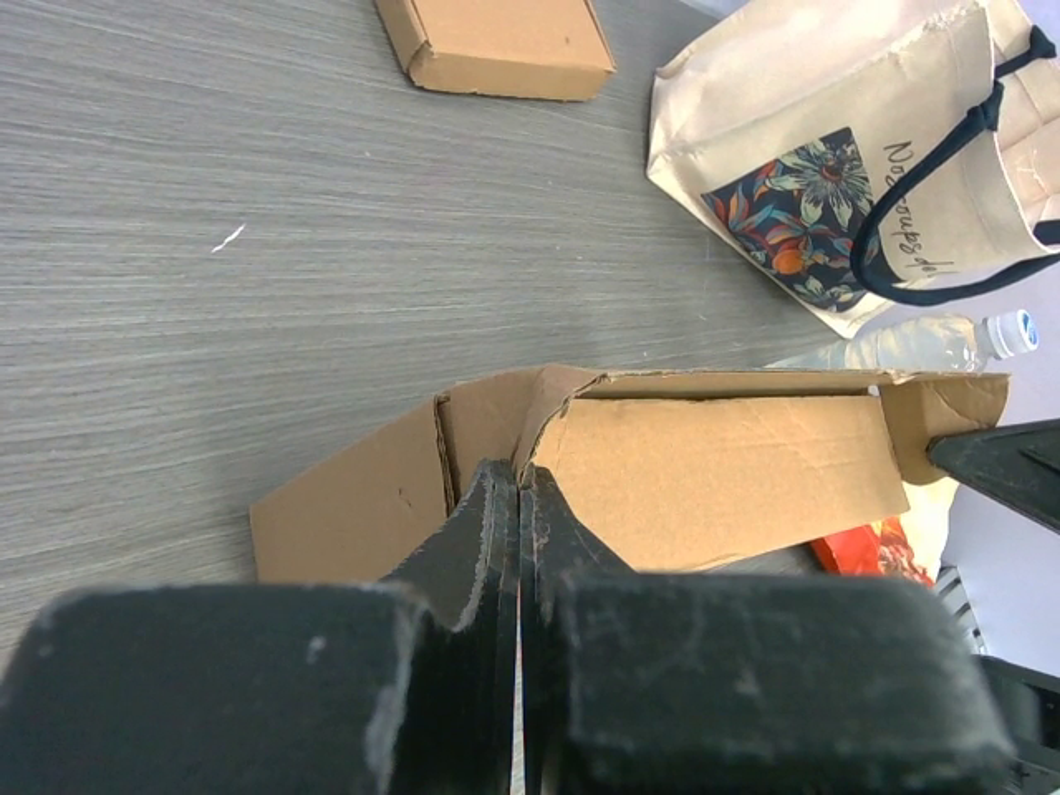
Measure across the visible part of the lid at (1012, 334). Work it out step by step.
True span ≈ 2.9 cm
Opposite edges: (1007, 314), (1018, 354)
Apparent span = √((1018 - 1007)² + (354 - 314)²) = 41 px
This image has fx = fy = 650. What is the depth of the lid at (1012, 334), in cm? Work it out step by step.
Depth = focal length × true span / apparent span = 650 × 2.9 / 41 = 46.0 cm
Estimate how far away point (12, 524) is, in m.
0.25
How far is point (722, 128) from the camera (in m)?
0.55
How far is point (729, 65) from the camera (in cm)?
56.2
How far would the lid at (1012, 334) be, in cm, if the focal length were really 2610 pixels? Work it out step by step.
Depth = focal length × true span / apparent span = 2610 × 2.9 / 41 = 184.6 cm
